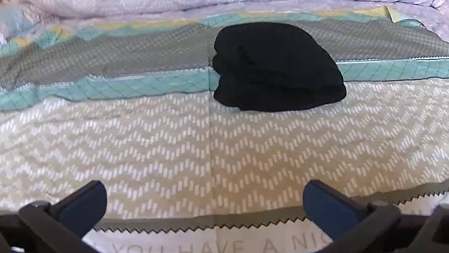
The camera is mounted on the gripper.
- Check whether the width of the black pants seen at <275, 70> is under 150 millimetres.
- Nope.
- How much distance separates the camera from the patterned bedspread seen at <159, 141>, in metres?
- The z-distance from the camera to the patterned bedspread seen at <159, 141> is 0.46 metres.
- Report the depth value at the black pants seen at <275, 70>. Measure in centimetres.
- In this image, the depth of the black pants seen at <275, 70> is roughly 48 centimetres.
